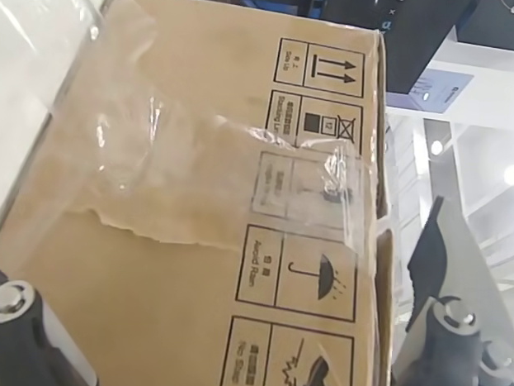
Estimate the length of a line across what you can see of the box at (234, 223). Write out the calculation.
Real span: about 16.7 cm
Edge pixels: (14, 189), (389, 248)
Span in pixels = sqrt((389 - 14)^2 + (248 - 189)^2) = 380 px
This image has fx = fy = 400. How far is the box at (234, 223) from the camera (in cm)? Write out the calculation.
Depth = focal length * real span / span in pixels = 400 * 16.7 / 380 = 17.6 cm
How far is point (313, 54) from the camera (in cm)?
21.8
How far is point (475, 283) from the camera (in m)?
0.089
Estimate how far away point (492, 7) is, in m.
2.946
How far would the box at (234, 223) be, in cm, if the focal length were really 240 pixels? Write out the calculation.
Depth = focal length * real span / span in pixels = 240 * 16.7 / 380 = 10.5 cm
